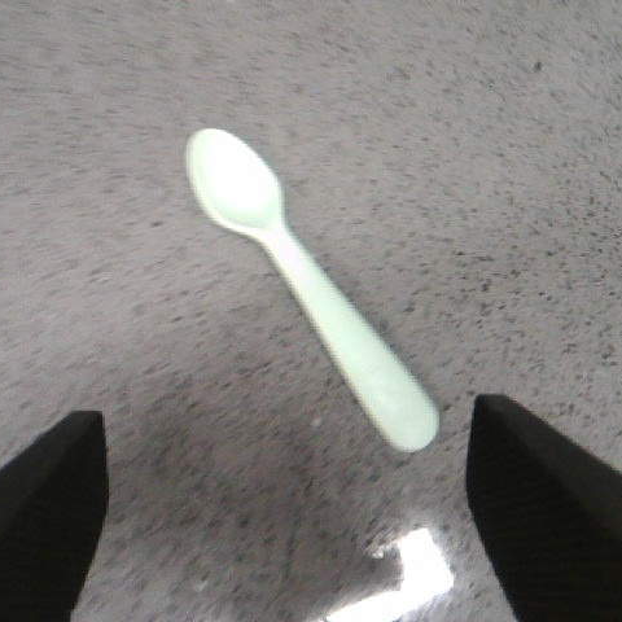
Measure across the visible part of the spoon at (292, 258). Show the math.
Real size ≈ 16.0 cm
Opposite edges: (194, 135), (433, 437)
Size in the image = sqrt((433 - 194)^2 + (437 - 135)^2) = 385 px
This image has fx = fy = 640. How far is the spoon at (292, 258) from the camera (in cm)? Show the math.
Distance = focal length * real size / size in the image = 640 * 16.0 / 385 = 26.6 cm
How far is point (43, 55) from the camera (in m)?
0.31
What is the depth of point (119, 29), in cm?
31.7
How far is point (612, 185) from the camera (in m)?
0.29
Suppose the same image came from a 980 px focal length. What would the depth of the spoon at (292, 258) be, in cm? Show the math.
Distance = focal length * real size / size in the image = 980 * 16.0 / 385 = 40.7 cm
